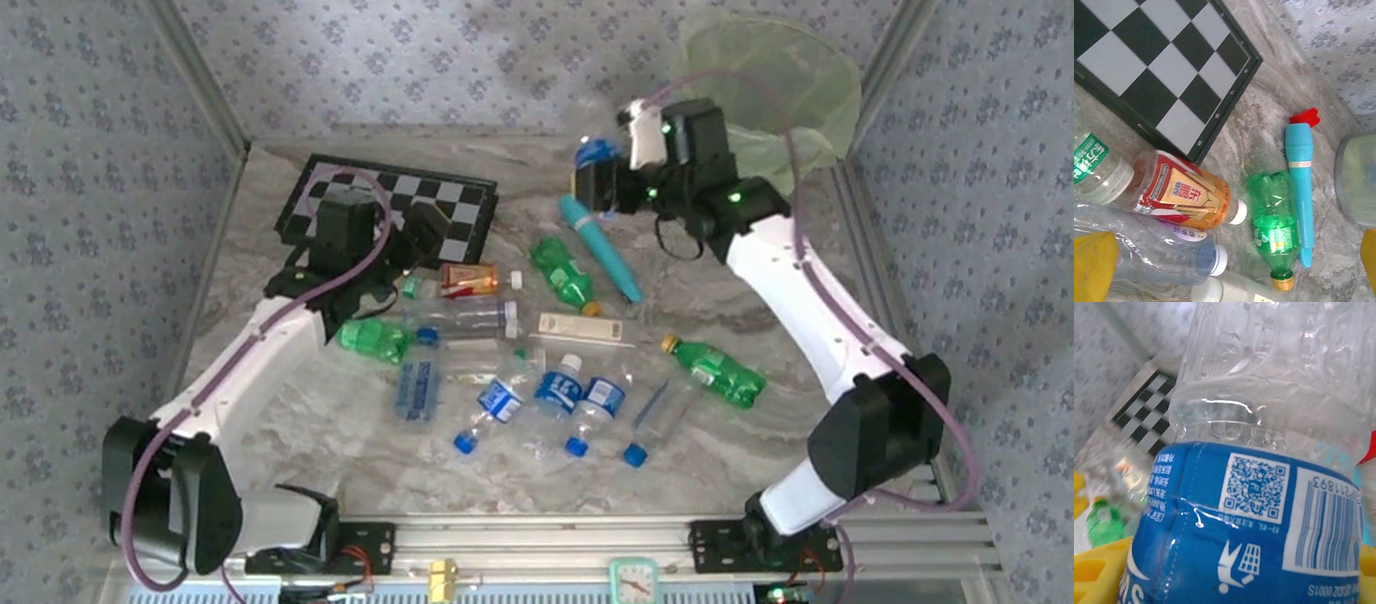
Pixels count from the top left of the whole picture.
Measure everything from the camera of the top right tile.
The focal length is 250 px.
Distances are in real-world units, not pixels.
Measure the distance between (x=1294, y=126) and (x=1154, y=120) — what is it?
0.24 meters

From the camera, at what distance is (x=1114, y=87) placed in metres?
0.21

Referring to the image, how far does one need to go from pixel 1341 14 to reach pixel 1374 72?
0.16m

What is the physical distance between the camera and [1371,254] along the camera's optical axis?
0.278 ft

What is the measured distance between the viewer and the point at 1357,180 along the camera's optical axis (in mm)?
481

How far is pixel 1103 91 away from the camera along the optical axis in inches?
8.05

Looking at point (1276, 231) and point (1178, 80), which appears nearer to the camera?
point (1178, 80)

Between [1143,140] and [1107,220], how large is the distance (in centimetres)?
9.7

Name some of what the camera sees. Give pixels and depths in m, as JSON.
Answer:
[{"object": "chessboard", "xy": [1155, 69], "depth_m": 0.232}, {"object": "orange-labelled bottle", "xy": [1184, 196], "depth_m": 0.221}]

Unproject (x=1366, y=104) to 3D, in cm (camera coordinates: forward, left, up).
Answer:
(59.3, -34.9, 11.6)

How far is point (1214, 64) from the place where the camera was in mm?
277

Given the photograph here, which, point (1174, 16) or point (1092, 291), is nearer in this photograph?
point (1092, 291)

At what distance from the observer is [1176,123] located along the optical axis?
24.2cm

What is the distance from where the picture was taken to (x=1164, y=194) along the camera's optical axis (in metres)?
0.21

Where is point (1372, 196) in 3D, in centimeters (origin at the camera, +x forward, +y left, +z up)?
(46.2, -28.4, -8.8)

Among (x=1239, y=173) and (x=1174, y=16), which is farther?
(x=1239, y=173)

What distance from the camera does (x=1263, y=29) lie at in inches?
15.94

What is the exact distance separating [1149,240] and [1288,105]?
32.5cm
